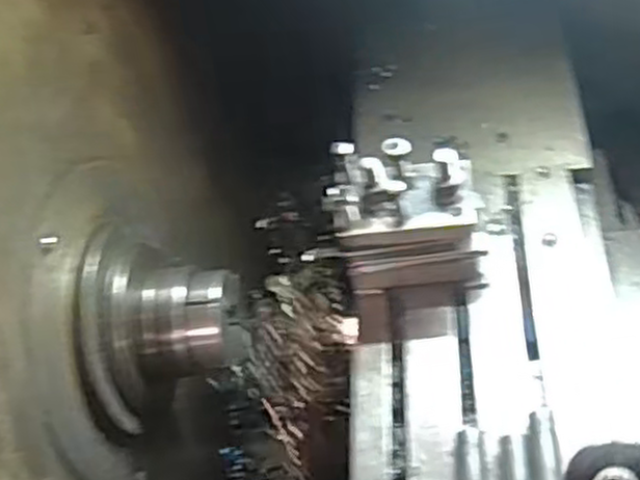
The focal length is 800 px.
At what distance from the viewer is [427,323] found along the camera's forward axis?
602 millimetres

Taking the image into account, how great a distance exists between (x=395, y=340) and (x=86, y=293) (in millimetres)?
212

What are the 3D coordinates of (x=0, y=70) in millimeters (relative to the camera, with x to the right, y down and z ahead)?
(-171, -93, 498)

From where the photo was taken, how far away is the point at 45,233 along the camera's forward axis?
0.514 metres

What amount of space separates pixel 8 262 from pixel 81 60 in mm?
175

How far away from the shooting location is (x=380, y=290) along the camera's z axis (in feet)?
2.019

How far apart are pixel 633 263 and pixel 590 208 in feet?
0.249

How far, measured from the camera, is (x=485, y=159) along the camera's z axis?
0.689 metres

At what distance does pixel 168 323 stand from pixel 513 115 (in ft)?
1.207

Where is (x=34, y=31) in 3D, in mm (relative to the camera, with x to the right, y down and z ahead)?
(-165, -124, 537)

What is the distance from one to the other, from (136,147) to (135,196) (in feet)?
0.139

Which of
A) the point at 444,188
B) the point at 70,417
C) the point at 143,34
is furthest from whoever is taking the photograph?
the point at 143,34

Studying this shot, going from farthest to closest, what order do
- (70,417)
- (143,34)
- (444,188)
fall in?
(143,34)
(444,188)
(70,417)

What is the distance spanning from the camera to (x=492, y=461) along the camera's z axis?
1.698 ft

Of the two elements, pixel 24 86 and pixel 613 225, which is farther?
pixel 613 225

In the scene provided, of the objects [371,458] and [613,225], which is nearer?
[371,458]

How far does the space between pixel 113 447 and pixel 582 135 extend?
449 millimetres

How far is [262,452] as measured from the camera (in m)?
0.768

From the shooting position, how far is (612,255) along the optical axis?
69.9 cm

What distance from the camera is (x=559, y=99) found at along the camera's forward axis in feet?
2.391

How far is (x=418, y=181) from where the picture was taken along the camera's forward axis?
22.97 inches

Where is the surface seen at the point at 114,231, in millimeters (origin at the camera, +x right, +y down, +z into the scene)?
(-128, -4, 561)

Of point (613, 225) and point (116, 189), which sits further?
point (613, 225)
